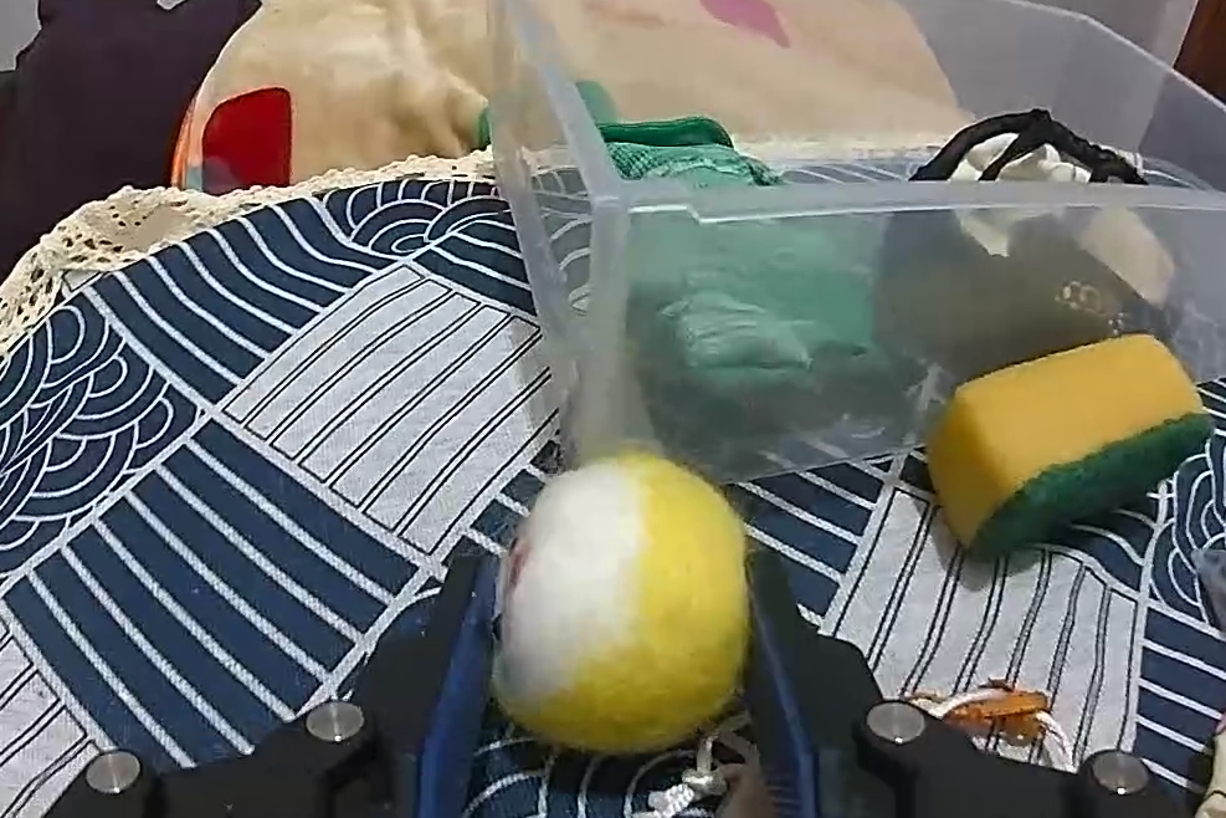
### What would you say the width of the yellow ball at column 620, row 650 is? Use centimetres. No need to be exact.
About 3 centimeters.

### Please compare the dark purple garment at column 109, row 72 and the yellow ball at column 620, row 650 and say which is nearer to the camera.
The closer one is the yellow ball.

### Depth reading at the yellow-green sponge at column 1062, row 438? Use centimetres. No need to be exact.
Maybe 13 centimeters.

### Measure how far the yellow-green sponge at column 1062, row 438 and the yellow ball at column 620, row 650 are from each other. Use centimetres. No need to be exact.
Somewhere around 10 centimeters.

